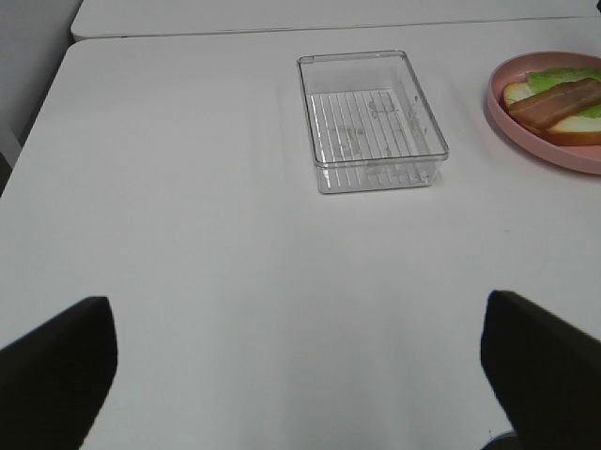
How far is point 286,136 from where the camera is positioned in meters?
0.539

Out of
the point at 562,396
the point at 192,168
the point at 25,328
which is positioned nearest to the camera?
the point at 562,396

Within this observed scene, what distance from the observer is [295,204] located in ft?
1.540

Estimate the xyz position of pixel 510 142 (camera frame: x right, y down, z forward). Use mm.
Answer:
(239, -71, 527)

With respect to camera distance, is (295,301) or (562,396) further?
(295,301)

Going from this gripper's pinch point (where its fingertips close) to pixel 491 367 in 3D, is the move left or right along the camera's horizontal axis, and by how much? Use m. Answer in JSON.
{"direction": "right", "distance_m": 0.048}

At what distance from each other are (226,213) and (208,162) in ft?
0.259

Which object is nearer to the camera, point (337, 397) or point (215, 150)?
point (337, 397)

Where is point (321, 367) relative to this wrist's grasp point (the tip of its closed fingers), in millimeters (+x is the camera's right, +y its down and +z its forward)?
(18, 93, 237)

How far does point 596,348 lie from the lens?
0.089 meters

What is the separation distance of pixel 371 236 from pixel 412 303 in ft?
0.251

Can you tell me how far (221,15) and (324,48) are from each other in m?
0.185

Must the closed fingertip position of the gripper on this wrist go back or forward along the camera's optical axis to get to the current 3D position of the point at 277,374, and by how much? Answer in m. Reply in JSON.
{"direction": "forward", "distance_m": 0.233}

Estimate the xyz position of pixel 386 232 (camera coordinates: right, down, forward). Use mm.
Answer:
(85, 27, 445)

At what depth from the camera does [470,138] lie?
53.3 centimetres

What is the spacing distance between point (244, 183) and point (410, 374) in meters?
0.249

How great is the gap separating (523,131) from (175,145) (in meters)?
0.382

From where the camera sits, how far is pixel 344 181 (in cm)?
47.5

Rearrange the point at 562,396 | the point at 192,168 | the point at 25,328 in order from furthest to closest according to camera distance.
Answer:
1. the point at 192,168
2. the point at 25,328
3. the point at 562,396

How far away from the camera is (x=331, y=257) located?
0.426m

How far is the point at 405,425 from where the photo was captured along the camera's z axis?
329mm

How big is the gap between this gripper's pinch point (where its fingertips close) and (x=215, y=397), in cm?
25.7

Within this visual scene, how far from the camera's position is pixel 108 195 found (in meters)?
0.480

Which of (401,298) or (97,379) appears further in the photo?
(401,298)

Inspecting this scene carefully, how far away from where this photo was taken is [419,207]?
464mm

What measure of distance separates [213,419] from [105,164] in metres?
0.305

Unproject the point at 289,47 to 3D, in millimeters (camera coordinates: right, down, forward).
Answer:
(-13, -225, 666)
